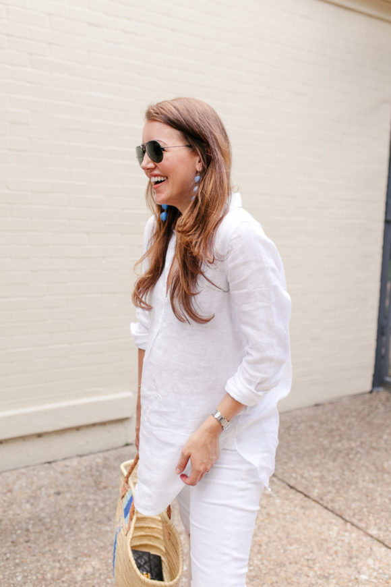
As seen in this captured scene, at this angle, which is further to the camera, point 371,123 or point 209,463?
point 371,123

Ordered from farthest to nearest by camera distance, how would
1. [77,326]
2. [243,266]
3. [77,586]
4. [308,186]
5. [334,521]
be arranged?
[308,186]
[77,326]
[334,521]
[77,586]
[243,266]

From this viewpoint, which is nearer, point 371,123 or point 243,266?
point 243,266

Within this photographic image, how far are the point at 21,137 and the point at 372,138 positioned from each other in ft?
11.0

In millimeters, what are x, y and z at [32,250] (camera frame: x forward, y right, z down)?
(3502, -1103, -289)

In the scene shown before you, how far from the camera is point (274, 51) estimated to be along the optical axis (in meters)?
4.30

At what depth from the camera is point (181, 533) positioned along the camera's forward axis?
9.74ft

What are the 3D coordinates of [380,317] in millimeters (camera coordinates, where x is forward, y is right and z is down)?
(5477, 1953, 253)

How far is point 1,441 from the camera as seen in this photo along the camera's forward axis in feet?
11.7

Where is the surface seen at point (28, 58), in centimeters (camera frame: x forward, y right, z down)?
(330, -106, -150)

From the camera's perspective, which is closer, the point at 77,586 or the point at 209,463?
the point at 209,463

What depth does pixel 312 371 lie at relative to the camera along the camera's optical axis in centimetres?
505

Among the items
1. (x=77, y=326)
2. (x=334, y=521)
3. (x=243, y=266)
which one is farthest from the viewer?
(x=77, y=326)

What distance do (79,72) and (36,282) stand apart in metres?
1.44

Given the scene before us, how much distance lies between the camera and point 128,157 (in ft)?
12.2

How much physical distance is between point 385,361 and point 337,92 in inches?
110

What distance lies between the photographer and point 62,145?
3492 millimetres

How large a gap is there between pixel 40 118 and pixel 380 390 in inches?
170

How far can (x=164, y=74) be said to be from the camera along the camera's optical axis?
3.79 meters

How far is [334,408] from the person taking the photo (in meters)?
5.04

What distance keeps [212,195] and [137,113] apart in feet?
8.10

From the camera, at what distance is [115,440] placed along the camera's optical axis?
400 cm

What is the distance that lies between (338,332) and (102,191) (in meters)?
2.81
